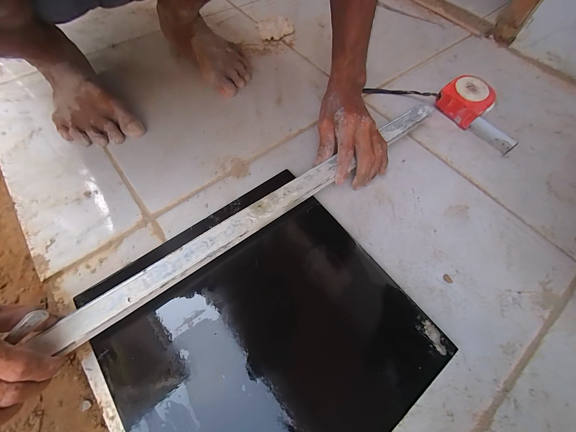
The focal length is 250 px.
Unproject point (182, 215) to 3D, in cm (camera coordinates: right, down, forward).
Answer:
(-13.9, -0.1, 33.7)

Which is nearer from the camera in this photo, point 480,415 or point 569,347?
point 480,415

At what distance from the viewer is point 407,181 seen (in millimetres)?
387

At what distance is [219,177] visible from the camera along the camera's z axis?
371 mm

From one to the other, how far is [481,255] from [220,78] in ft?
1.602

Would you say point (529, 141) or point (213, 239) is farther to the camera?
point (529, 141)

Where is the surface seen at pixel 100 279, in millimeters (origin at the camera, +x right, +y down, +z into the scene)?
(-219, 74, 297)

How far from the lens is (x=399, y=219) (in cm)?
35.5

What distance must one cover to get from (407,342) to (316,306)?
208 millimetres

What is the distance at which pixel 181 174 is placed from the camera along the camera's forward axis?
1.223 ft

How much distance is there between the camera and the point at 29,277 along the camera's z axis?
0.315 metres

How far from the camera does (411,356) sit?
0.552 m

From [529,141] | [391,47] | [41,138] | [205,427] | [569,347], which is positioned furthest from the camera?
[391,47]

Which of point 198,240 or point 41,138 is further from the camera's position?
point 41,138

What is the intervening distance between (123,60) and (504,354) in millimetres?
767

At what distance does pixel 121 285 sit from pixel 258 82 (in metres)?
0.405

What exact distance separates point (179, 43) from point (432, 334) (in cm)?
59.5

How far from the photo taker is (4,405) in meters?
0.190

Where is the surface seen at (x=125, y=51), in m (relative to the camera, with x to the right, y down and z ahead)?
(-0.328, -0.331, 0.513)

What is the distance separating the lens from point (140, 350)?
0.836 ft

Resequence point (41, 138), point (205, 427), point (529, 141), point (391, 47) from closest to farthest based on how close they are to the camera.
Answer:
point (205, 427) → point (41, 138) → point (529, 141) → point (391, 47)

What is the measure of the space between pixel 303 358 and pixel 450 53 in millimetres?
771

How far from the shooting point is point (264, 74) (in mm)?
489
